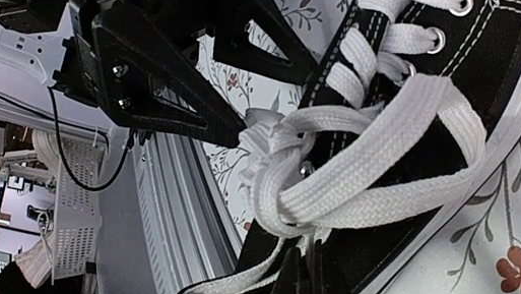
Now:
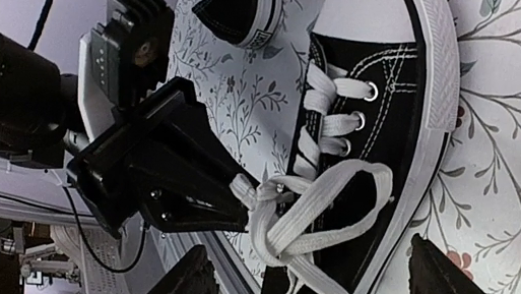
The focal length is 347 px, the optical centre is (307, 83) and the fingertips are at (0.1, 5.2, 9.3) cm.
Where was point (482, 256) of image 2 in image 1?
out of view
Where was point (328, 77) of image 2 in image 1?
out of view
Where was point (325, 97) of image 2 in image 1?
out of view
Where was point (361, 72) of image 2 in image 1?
out of view
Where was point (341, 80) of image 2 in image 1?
out of view
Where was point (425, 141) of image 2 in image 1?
out of view
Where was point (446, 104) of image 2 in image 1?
out of view
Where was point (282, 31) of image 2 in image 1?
out of view
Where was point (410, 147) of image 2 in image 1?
[507, 88]
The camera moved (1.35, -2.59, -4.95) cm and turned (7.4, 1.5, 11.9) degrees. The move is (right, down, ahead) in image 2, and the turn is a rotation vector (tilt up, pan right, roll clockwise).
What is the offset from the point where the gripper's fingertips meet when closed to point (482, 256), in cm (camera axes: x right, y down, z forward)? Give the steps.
In image 1: out of view, so can't triangulate
Depth by eye ≈ 12.7 cm
Right of the camera ≈ 7.8 cm
Down from the camera ≈ 7.7 cm
Offset = (right, down, depth) - fingertips = (7.8, 7.7, 12.7) - (0.1, 5.2, 9.3) = (7.7, 2.5, 3.4) cm
Would closing now pinch that exact spot? no
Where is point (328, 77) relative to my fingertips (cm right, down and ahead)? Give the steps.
In image 1: out of view, so can't triangulate
Depth by eye ≈ 16.7 cm
Right of the camera = (x - centre x) × depth / focal length = (328 - 307) × 16.7 / 347 = 1.0 cm
Down from the camera = (y - centre y) × depth / focal length = (77 - 83) × 16.7 / 347 = -0.3 cm
Offset = (right, down, depth) - fingertips = (1.0, -0.3, 16.7) - (0.1, 5.2, 9.3) = (0.9, -5.5, 7.4) cm
Would closing now pinch that exact spot? no
